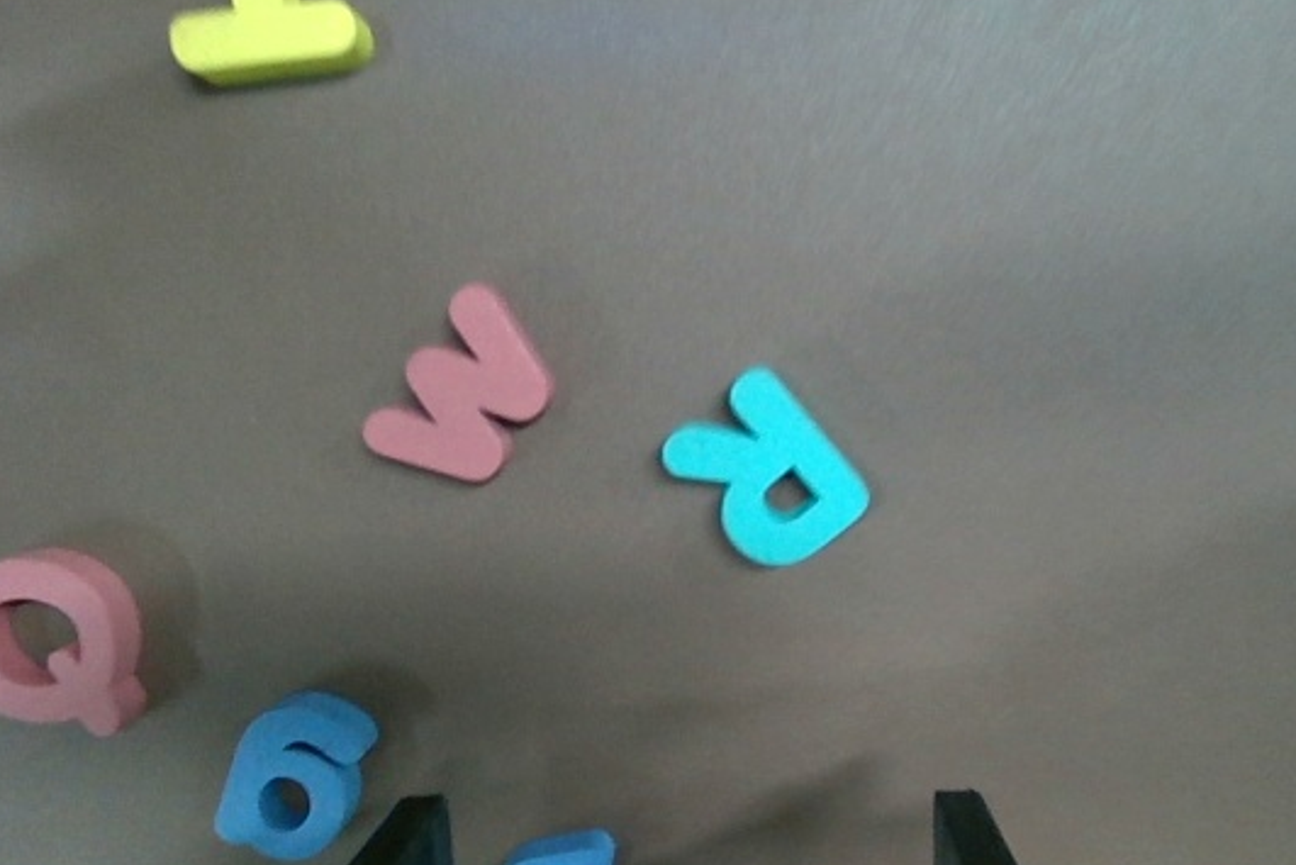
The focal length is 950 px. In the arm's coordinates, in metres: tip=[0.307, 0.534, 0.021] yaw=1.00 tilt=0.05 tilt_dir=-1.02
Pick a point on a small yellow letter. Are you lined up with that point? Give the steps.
Small yellow letter: at (271, 35)
Where the gripper would land: (703, 747)
Error right in the image: about -0.069 m
Error up in the image: about 0.134 m
Image right, in the arm's axes = (cos(yaw), sin(yaw)) = (cos(1.00), sin(1.00)) = (0.540, 0.841)
Image up, in the arm's axes = (-sin(yaw), cos(yaw)) = (-0.841, 0.540)
Move = error right * image right + error up * image up = -0.069 * (0.540, 0.841) + 0.134 * (-0.841, 0.540) = (-0.150, 0.014) m
Target = tip + move = (0.307, 0.534) + (-0.150, 0.014) = (0.157, 0.548) m
Length of the move = sqrt((-0.150)^2 + 0.014^2) = 0.151 m
Lined up (within 0.02 m)? 0.151 >= 0.02, so no
